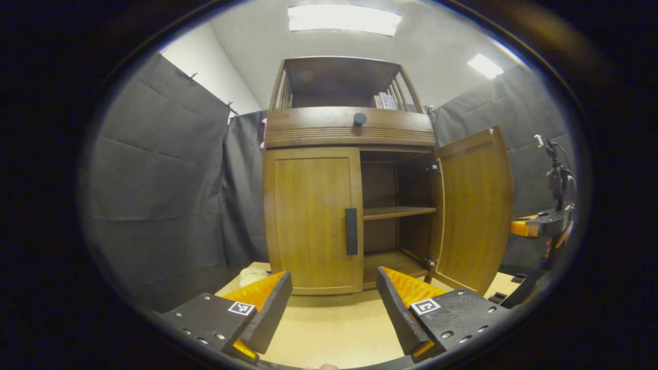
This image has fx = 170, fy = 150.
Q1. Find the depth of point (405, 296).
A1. 0.075 metres

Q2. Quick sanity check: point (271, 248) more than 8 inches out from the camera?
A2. yes

